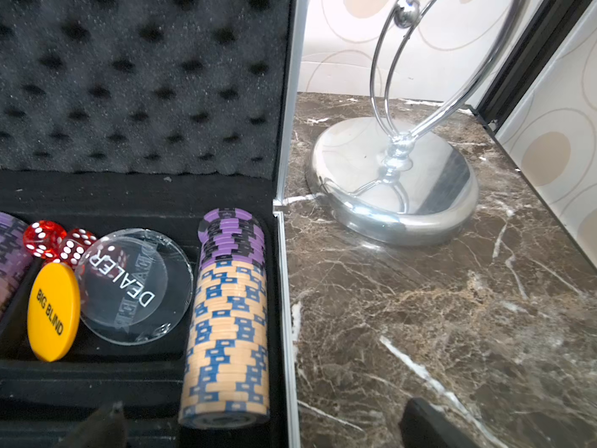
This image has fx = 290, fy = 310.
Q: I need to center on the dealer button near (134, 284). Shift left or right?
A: left
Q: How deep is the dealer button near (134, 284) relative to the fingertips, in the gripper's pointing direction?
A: 7.9 cm
